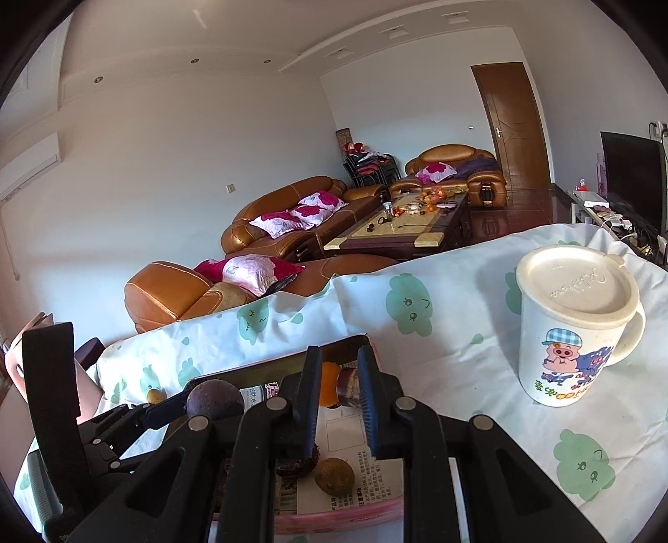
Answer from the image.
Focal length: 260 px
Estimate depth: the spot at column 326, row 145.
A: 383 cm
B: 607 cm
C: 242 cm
A: 383 cm
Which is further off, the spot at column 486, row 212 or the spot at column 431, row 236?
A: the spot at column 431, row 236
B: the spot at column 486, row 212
B: the spot at column 486, row 212
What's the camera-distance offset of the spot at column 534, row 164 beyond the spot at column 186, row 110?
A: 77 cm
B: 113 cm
A: 77 cm
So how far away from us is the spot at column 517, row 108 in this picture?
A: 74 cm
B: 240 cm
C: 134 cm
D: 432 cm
B: 240 cm
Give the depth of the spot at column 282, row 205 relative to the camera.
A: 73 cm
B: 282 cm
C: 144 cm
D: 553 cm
B: 282 cm
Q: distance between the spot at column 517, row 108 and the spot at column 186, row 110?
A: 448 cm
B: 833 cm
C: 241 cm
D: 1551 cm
A: 448 cm
